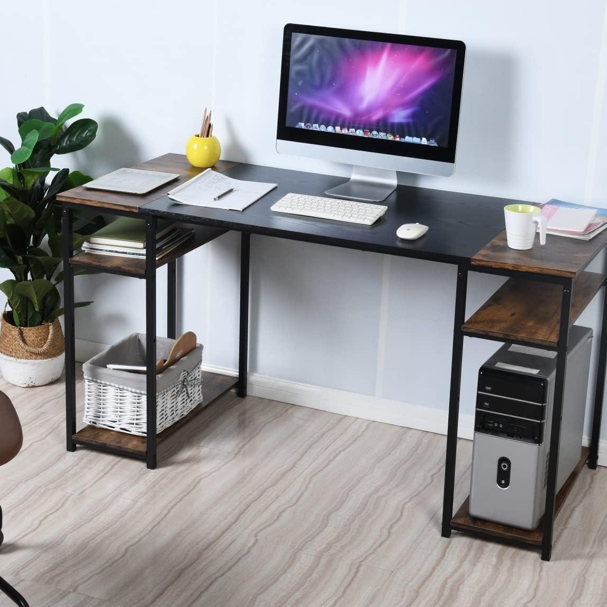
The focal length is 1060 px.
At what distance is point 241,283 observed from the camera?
336cm

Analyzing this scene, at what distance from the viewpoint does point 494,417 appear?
2.58 metres

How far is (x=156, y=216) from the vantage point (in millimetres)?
2743

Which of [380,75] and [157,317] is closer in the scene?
[380,75]

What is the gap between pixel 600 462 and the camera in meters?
3.10

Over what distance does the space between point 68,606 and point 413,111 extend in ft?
4.99

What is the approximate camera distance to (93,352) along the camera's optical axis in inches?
145

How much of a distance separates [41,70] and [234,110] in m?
0.70

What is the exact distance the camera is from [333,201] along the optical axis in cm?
281

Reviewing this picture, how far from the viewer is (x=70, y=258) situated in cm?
293

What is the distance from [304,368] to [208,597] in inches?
43.0

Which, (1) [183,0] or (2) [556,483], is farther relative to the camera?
(1) [183,0]

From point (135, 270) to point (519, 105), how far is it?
44.9 inches

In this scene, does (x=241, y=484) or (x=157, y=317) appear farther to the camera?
(x=157, y=317)

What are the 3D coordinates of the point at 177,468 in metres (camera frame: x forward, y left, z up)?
(3.00, 0.36, -0.47)

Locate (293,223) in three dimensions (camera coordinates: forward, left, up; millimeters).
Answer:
(2667, 25, 202)

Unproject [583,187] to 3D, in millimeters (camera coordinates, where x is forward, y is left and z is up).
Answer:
(2914, -769, 320)

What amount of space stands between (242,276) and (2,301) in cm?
98

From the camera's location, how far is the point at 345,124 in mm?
2929

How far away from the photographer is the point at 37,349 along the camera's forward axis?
3437mm

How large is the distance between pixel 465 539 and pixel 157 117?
1.61 m
